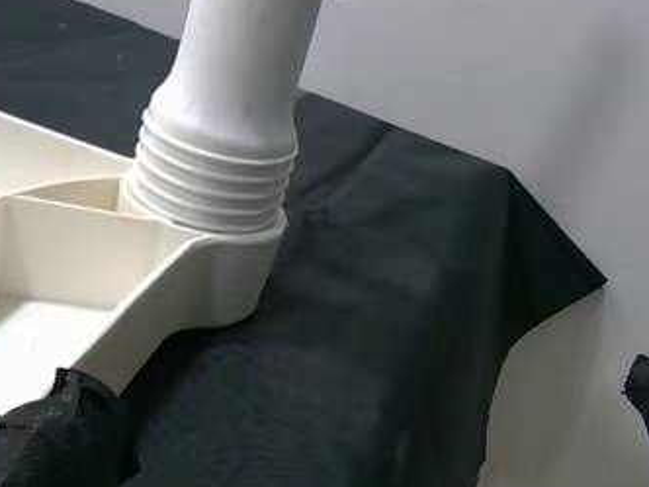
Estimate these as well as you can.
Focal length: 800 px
The point at column 94, row 266 is at a depth of 267 millimeters.
By my estimate, the point at column 63, row 311 is 266 millimeters from the camera.
The offset in depth of the point at column 491, row 51 relative to the point at column 4, row 437 is 460 millimeters.
Along the camera's viewing axis, the point at column 501, row 94 is 543 millimeters out.
The camera is separated from the point at column 98, row 439 by 90 millimeters.
The point at column 491, row 51 and the point at column 98, row 439 sit about 490 millimeters from each other.
The scene depth at the point at column 352, row 284 is 356 millimeters.
